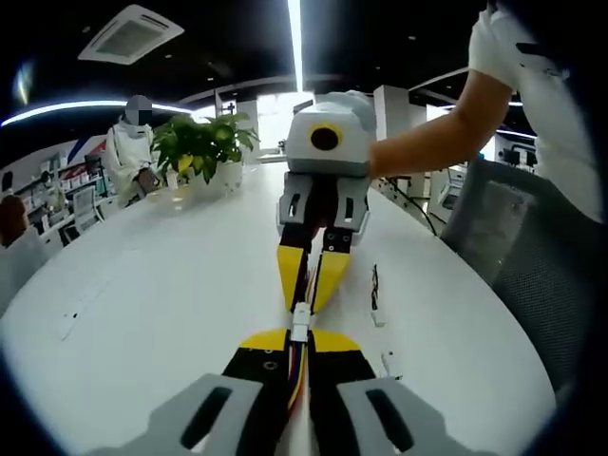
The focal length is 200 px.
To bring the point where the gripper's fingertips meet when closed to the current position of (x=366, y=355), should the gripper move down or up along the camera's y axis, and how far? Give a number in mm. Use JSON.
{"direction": "down", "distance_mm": 45}

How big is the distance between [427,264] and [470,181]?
7.15 inches

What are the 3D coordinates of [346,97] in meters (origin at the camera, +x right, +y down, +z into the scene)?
(0.043, -0.135, 0.157)

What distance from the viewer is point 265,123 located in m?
4.722

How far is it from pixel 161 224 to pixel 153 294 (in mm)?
331

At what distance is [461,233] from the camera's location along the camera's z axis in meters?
0.267

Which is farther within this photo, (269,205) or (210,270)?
(269,205)

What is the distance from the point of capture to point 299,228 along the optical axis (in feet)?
0.540

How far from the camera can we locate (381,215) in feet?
1.357

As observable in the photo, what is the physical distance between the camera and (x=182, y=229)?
0.402 meters

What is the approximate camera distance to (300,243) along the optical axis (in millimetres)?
157

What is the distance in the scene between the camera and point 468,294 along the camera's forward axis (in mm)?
172

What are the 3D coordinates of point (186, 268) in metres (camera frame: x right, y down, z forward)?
(-0.169, 0.047, 0.259)

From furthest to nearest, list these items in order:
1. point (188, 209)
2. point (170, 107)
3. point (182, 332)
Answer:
point (170, 107)
point (188, 209)
point (182, 332)

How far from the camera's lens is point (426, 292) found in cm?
19.1

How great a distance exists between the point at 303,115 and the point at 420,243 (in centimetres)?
26.8

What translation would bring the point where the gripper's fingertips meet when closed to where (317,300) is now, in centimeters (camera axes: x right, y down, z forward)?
(1.4, -0.5, 1.5)

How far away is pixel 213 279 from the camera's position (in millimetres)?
236

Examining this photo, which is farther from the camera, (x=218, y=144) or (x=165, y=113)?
(x=165, y=113)

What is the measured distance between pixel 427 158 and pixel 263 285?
0.296m

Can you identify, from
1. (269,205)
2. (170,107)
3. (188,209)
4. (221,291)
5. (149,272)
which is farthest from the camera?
(170,107)

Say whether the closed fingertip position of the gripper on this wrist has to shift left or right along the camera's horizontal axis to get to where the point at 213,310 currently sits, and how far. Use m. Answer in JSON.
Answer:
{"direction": "left", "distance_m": 0.091}

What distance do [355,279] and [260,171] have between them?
1.163 metres

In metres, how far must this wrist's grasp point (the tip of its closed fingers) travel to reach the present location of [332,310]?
0.072

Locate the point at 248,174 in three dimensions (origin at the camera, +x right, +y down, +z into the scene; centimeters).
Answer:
(-32.6, -38.2, 116.0)

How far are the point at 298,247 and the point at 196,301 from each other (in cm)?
14.1

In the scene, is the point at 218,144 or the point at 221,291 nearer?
the point at 221,291
